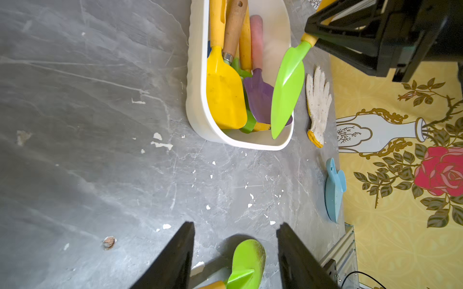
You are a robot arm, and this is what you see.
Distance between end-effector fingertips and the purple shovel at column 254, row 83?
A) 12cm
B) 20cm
B
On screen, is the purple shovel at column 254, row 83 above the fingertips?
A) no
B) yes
B
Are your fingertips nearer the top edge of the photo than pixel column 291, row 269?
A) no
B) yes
B
